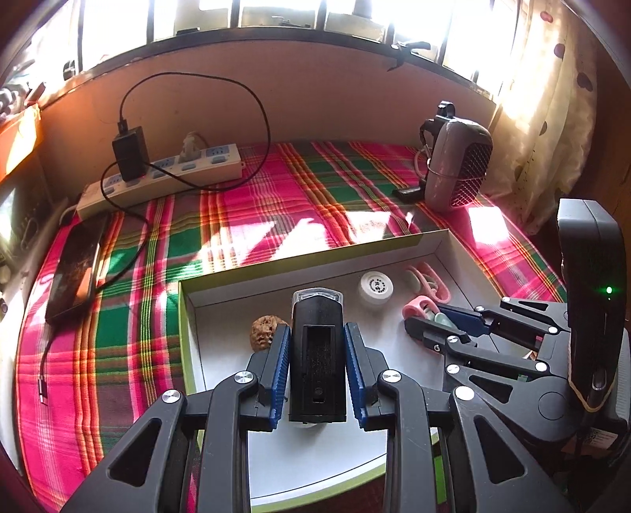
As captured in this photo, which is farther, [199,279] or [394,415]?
[199,279]

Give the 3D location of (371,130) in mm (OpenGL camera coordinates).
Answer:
(114, 282, -431)

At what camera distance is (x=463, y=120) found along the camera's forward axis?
8.57 inches

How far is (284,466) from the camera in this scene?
108mm

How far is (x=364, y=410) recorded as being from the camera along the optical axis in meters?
0.068

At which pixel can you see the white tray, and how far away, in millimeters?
(308, 261), 177 millimeters

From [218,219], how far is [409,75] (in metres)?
0.452

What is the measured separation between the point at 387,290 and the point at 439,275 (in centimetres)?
8.2

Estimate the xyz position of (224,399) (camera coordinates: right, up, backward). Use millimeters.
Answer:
(-29, -42, -65)

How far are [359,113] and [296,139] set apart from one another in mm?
135

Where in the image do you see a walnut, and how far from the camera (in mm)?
[262,332], 141 mm

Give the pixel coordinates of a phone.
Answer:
(77, 268)

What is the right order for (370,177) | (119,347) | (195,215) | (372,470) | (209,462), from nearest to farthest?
1. (209,462)
2. (372,470)
3. (119,347)
4. (195,215)
5. (370,177)

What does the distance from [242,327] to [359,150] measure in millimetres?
385

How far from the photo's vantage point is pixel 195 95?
279 millimetres

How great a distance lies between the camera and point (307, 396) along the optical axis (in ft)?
0.305

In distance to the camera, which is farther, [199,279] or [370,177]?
[370,177]

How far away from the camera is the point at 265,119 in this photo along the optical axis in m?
0.345

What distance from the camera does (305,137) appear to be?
0.408 meters

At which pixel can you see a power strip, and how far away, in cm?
(204, 175), 27.2 cm

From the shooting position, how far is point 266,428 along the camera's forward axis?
0.065m
